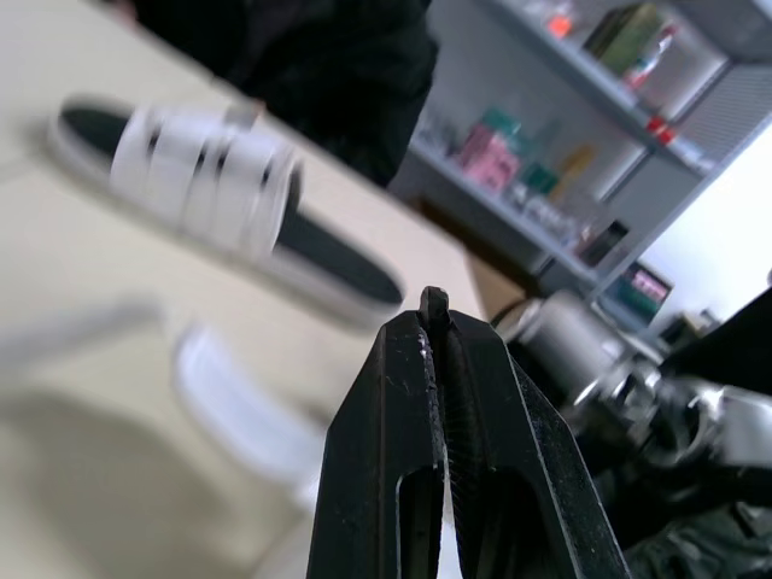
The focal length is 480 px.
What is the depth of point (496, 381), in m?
0.07
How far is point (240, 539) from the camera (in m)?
0.20
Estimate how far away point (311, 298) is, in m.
0.34
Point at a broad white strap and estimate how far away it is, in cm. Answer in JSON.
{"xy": [208, 175], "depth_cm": 29.3}
